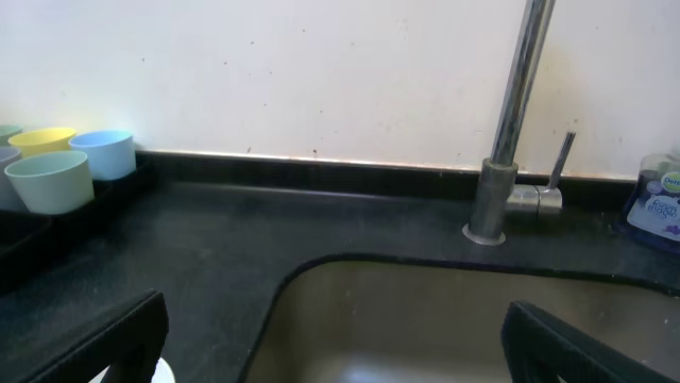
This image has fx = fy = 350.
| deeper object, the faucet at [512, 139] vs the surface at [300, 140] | surface at [300, 140] |
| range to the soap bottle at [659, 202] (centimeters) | 40 |
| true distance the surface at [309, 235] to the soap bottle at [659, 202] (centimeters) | 41 |
